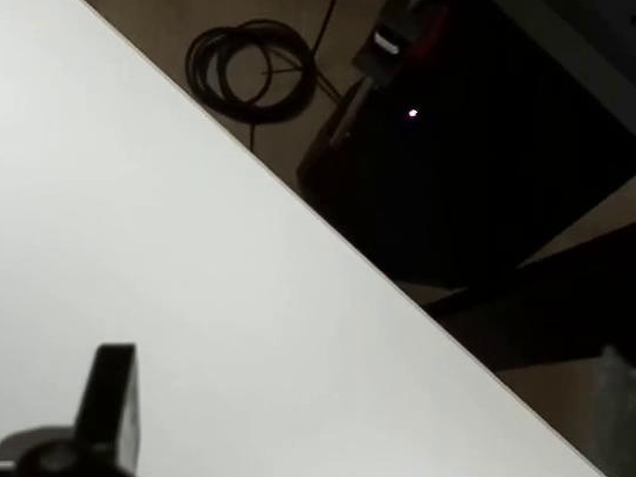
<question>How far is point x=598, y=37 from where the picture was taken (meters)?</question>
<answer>0.369 m.</answer>
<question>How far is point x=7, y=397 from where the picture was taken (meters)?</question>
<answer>0.458 m.</answer>
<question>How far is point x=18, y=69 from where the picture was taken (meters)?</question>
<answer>0.496 m.</answer>
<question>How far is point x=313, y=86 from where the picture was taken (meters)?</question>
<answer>1.319 m.</answer>
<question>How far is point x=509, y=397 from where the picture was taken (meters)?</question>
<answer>0.515 m.</answer>
